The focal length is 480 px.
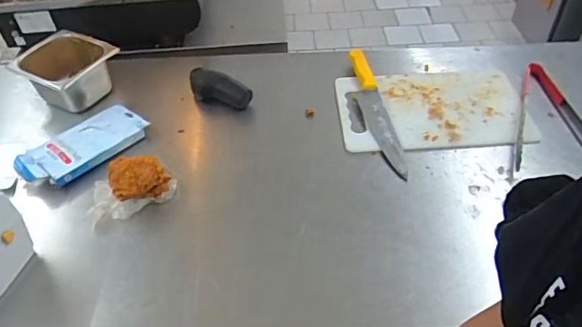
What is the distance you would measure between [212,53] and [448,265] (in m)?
0.74

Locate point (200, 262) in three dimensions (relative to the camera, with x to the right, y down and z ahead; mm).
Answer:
(-141, 154, 752)

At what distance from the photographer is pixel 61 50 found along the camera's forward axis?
3.495ft

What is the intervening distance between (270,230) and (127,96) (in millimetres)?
471

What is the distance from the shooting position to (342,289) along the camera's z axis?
2.304ft

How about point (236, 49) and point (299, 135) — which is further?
point (236, 49)

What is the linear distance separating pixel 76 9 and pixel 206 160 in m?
0.53

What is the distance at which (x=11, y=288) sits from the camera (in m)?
0.73

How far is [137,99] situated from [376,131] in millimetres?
508

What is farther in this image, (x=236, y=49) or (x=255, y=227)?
(x=236, y=49)

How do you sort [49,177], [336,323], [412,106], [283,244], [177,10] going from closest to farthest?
1. [336,323]
2. [283,244]
3. [49,177]
4. [412,106]
5. [177,10]

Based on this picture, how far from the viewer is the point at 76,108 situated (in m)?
1.05

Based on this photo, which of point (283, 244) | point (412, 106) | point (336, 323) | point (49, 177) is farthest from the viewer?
point (412, 106)

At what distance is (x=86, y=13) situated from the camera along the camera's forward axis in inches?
44.01

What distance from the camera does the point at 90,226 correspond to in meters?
0.81

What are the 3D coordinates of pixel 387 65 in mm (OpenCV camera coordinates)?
(218, -223, 1095)

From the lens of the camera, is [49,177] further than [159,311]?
Yes

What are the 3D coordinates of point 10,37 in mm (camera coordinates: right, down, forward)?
(-677, -303, 1166)

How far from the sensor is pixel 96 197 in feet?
2.69

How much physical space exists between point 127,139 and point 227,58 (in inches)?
13.12

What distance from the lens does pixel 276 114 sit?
99.1 centimetres

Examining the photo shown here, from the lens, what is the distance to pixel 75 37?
1.06 m

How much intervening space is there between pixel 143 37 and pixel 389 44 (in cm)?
192.9
